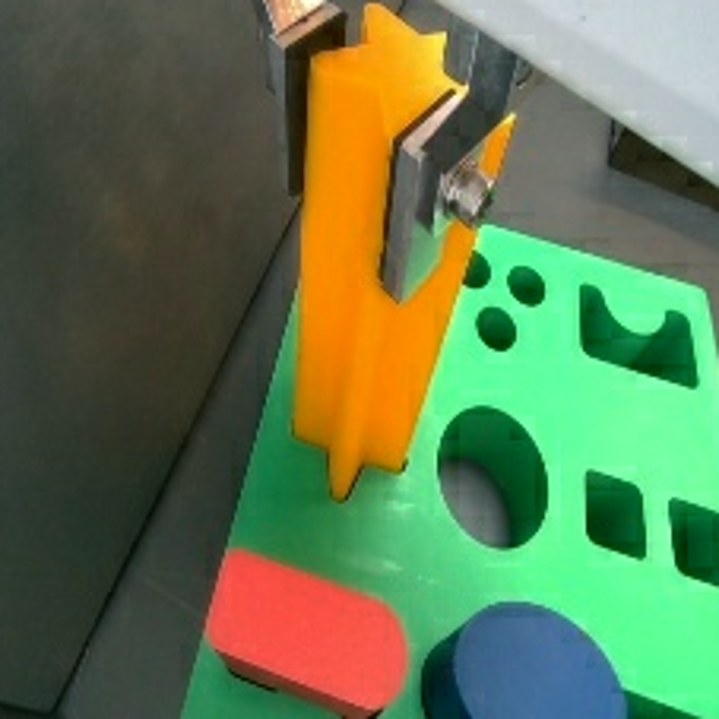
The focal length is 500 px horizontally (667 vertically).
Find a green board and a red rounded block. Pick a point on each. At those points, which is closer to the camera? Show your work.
Green board: at (590, 394), depth ≈ 25.2 cm
Red rounded block: at (315, 638), depth ≈ 16.8 cm
Comparison: 16.8 < 25.2
Closer: red rounded block
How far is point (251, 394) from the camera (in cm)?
30.2
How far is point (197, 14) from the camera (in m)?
0.307
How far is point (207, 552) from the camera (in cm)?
26.2
